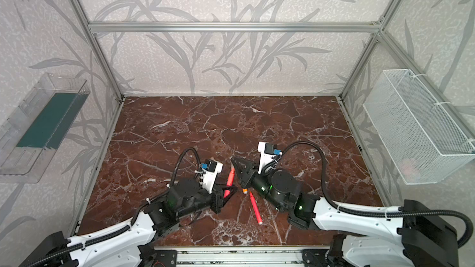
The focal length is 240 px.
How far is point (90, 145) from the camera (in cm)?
102.6
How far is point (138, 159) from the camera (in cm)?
99.6
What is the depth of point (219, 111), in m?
1.175
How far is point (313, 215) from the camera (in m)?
0.567
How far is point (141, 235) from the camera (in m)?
0.542
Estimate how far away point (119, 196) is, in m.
0.897
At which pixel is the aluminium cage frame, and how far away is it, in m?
(118, 91), 1.226 m
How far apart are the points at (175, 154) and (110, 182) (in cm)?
27.3
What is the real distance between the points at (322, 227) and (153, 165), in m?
0.675
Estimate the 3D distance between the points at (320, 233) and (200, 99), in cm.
78.7
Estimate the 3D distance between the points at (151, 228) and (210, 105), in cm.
72.7
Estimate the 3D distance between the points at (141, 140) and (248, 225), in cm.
58.4
